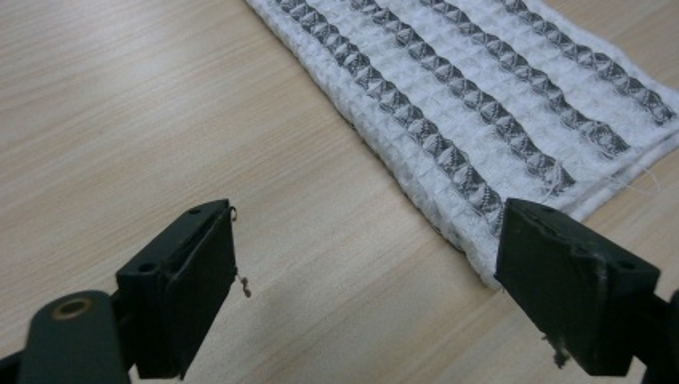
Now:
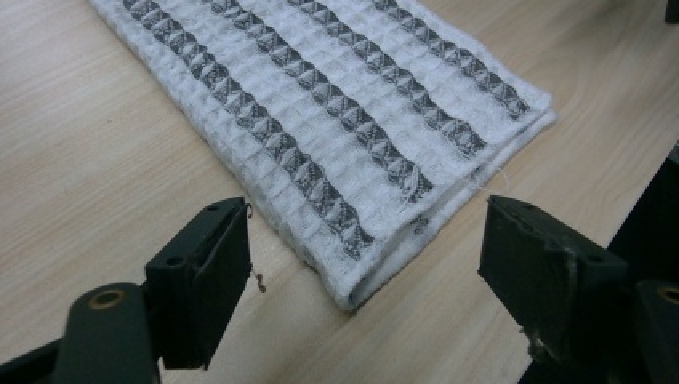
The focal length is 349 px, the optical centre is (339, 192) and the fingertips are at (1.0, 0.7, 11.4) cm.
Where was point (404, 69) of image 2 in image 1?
[536, 69]
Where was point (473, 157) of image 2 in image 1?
[616, 158]
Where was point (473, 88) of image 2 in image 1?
[611, 92]
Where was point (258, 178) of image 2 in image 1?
[405, 157]
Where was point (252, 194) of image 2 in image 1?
[396, 172]
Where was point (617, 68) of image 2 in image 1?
out of view
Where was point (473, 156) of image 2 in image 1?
[615, 156]
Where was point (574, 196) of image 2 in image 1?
out of view
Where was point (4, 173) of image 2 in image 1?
[173, 137]
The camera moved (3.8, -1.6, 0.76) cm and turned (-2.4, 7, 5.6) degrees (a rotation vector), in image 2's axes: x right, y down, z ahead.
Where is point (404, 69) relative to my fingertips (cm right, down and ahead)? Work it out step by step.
In image 1: (536, 69)
Lens distortion: small
Corrected for the turn = (536, 69) rotated by (2.4, -7, -5.6) degrees = (473, 44)
Shift in x = 473 - 404 = 69 px
Pixels from centre = 473 - 339 = 134 px
Depth = (focal length * move right - pixels from centre * move ahead) / shift = (349 * 3.8 - 134 * 0.76) / 69 = (1326.2 - 101.84) / 69 = 1224.36 / 69 = 17.7 cm
Right of the camera = (x - centre x) * depth / focal length = (404 - 339) * 17.7 / 349 = 3.3 cm
Down from the camera = (y - centre y) * depth / focal length = (69 - 192) * 17.7 / 349 = -6.2 cm
Offset = (right, down, depth) - fingertips = (3.3, -6.2, 17.7) - (1.0, 0.7, 11.4) = (2.3, -6.9, 6.3) cm
Between the fingers? no
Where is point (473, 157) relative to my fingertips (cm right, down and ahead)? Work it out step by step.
In image 1: (616, 158)
Lens distortion: small
Corrected for the turn = (616, 158) rotated by (2.4, -7, -5.6) degrees = (549, 124)
Shift in x = 549 - 473 = 76 px
Pixels from centre = 549 - 339 = 210 px
Depth = (focal length * move right - pixels from centre * move ahead) / shift = (349 * 3.8 - 210 * 0.76) / 76 = (1326.2 - 159.6) / 76 = 1166.6 / 76 = 15.3 cm
Right of the camera = (x - centre x) * depth / focal length = (473 - 339) * 15.3 / 349 = 5.9 cm
Down from the camera = (y - centre y) * depth / focal length = (157 - 192) * 15.3 / 349 = -1.5 cm
Offset = (right, down, depth) - fingertips = (5.9, -1.5, 15.3) - (1.0, 0.7, 11.4) = (4.9, -2.2, 3.9) cm
Between the fingers? no
